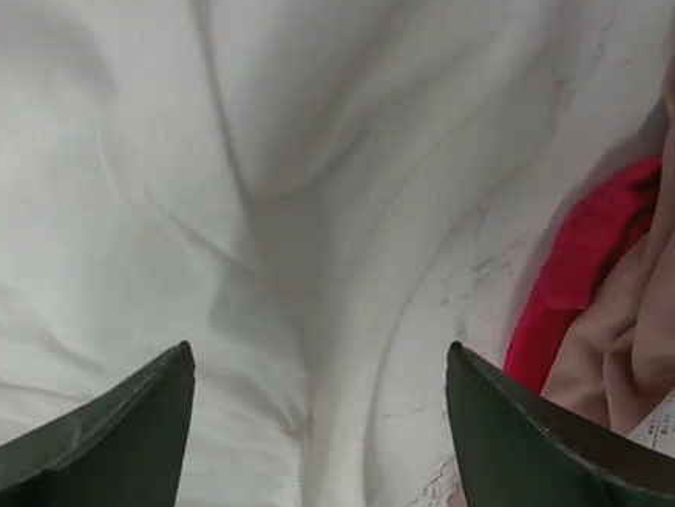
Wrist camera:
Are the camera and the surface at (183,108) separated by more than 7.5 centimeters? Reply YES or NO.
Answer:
YES
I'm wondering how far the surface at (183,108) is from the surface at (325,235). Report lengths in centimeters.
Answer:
It comes to 5.1 centimeters.
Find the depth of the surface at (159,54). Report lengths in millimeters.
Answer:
Maybe 144 millimeters.
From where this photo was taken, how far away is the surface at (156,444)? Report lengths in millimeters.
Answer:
Roughly 114 millimeters.
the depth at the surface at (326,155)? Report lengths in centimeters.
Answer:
Close to 15.9 centimeters.
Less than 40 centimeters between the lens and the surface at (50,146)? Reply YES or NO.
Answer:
YES
